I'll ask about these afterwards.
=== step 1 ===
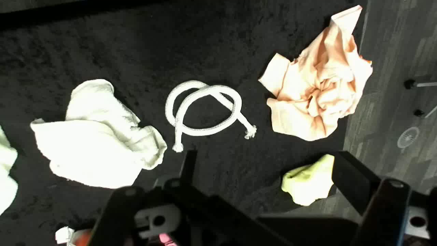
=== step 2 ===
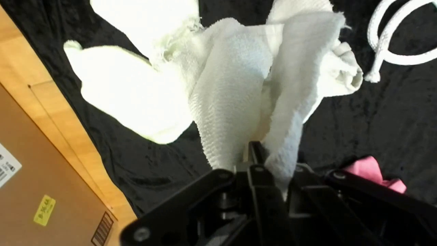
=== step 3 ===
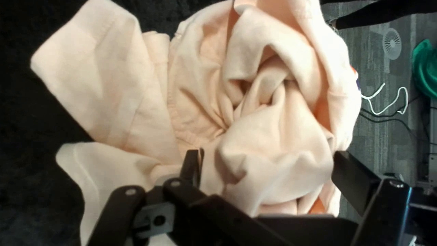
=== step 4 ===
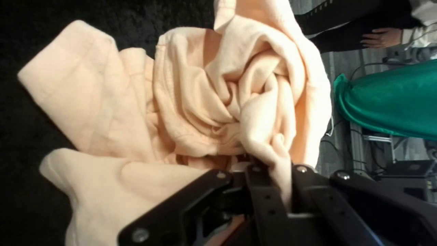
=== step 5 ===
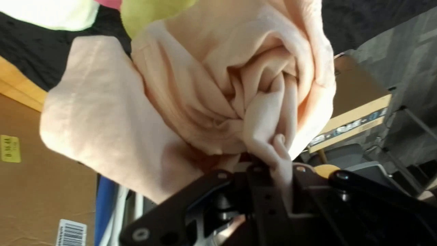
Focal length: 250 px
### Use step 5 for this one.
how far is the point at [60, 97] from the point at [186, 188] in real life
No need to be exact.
Roughly 10 centimeters.

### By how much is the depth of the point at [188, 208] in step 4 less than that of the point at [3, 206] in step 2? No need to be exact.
27 centimeters.

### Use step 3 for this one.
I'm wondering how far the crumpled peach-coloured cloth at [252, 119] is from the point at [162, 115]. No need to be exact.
Roughly 6 centimeters.

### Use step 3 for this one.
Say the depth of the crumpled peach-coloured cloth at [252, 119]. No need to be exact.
Roughly 14 centimeters.

